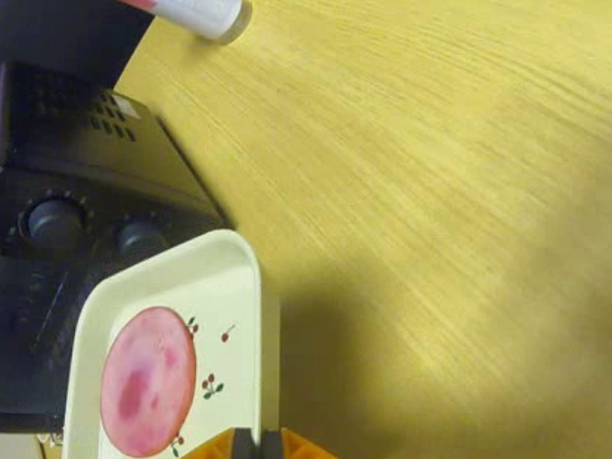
Q1. Which is at a greater distance from the camera, point (359, 328) or point (482, 241)? Tell me briefly.
A1. Of point (359, 328) and point (482, 241), the one farther from the camera is point (359, 328).

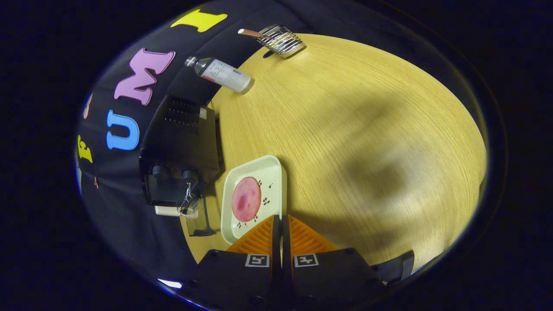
Q2. Which is at a greater distance from the camera, point (191, 170) or point (266, 236)? Tell me briefly.
A2. Of point (191, 170) and point (266, 236), the one farther from the camera is point (191, 170).

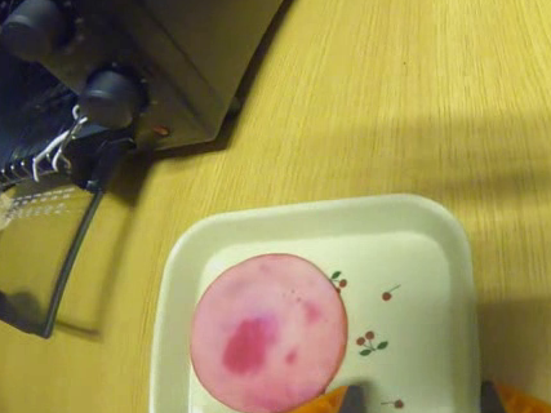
Q3. Which is at a greater distance from the camera, point (333, 327) or point (194, 88)? Tell me briefly.
A3. Of point (333, 327) and point (194, 88), the one farther from the camera is point (194, 88).

